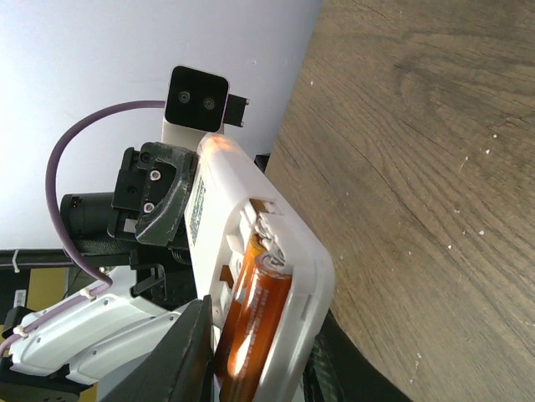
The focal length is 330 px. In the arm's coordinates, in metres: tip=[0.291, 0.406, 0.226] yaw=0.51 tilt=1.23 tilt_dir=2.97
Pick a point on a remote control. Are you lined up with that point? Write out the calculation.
Remote control: pixel (305, 260)
Spot straight below the gripper: right of the picture
Error right in the picture ≈ 0.029 m (measured parallel to the ground, though from here the point appears left of the landing spot)
Error up in the picture ≈ 0.016 m
Picture right, in the arm's axes = (cos(yaw), sin(yaw)) = (cos(0.51), sin(0.51)) = (0.873, 0.488)
Picture up, in the arm's axes = (-sin(yaw), cos(yaw)) = (-0.488, 0.873)
Move = error right × picture right + error up × picture up = 0.029 × (0.873, 0.488) + 0.016 × (-0.488, 0.873) = (0.018, 0.028) m
Goal = tip + move = (0.291, 0.406) + (0.018, 0.028) = (0.309, 0.434) m
Distance to move = √(0.018² + 0.028²) = 0.033 m
Lined up (within 0.02 m)? 0.033 ≥ 0.02, so no
